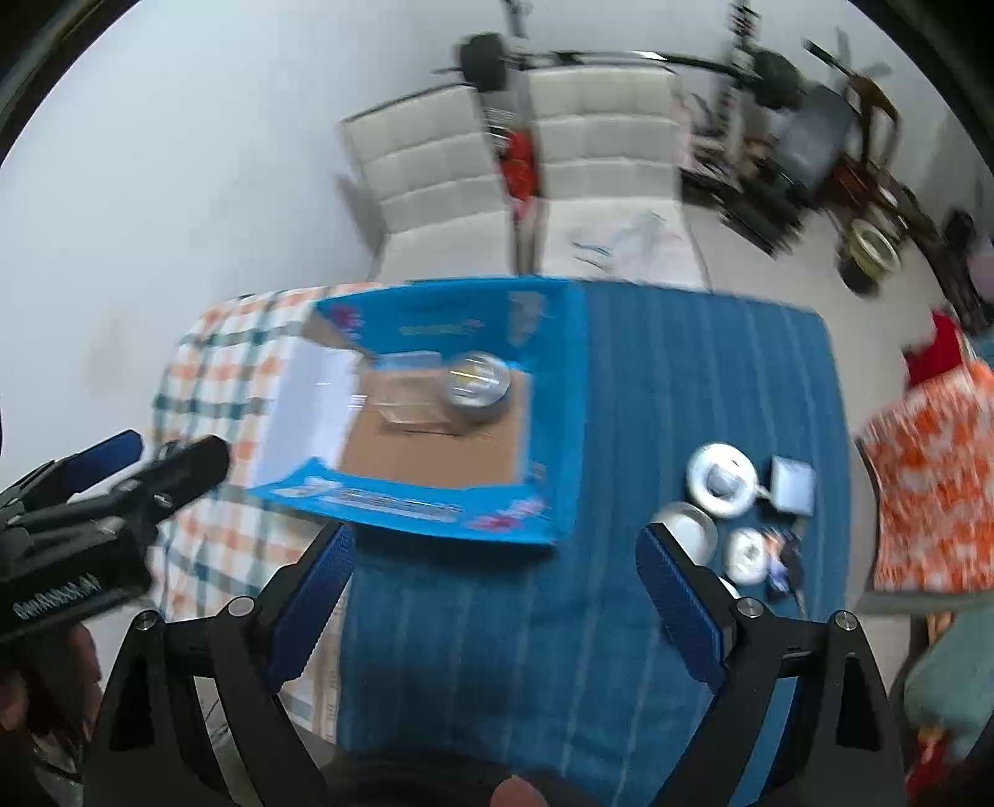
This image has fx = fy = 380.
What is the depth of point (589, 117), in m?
0.718
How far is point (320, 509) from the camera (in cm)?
33.2
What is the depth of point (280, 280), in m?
0.880
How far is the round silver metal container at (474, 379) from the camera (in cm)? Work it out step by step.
Actual size ≈ 6.9 cm
Edges: (443, 387), (509, 387)
Size in pixels = 509 - 443 = 66 px
Depth = focal length × actual size / size in pixels = 380 × 6.9 / 66 = 39.7 cm
